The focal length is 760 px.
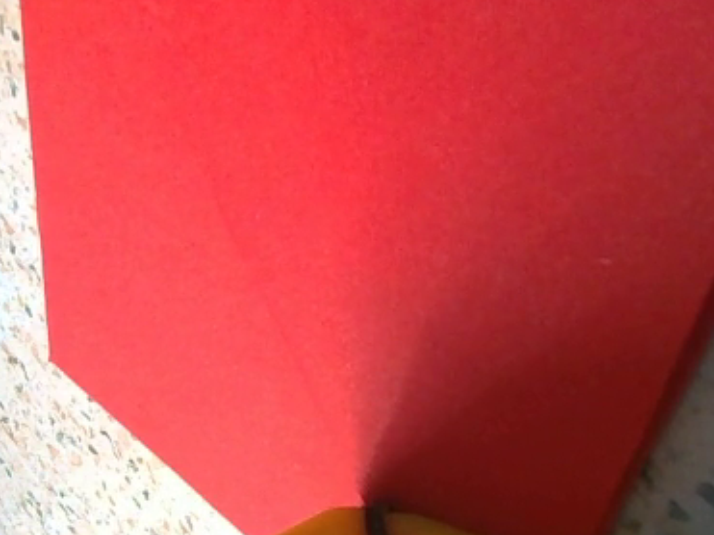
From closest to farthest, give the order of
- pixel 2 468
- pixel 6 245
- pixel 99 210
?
pixel 99 210, pixel 6 245, pixel 2 468

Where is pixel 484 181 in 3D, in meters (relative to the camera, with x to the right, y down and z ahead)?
(0.011, -0.007, 0.065)

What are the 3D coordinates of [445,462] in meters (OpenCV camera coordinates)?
(0.010, 0.021, 0.080)

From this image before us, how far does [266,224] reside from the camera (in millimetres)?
86

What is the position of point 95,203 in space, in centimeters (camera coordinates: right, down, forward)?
(-3.8, -0.9, 10.9)

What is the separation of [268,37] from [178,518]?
89mm

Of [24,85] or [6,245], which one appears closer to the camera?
[24,85]

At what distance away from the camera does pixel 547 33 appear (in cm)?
5.7

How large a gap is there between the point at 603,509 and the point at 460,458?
1.6 cm

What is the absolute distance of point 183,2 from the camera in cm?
8.2

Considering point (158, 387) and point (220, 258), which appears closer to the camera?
point (220, 258)

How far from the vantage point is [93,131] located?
4.05 inches

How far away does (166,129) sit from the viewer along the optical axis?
9.2 centimetres

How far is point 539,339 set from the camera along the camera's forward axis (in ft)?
0.219

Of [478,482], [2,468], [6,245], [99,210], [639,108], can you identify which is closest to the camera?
[639,108]

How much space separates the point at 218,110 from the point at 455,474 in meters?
0.047

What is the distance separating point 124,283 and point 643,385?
7.8cm

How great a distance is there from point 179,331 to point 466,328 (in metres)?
0.050

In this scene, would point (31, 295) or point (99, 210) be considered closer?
point (99, 210)

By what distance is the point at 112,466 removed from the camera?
0.458 ft

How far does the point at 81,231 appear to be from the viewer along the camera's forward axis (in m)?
0.115

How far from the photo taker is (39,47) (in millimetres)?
104
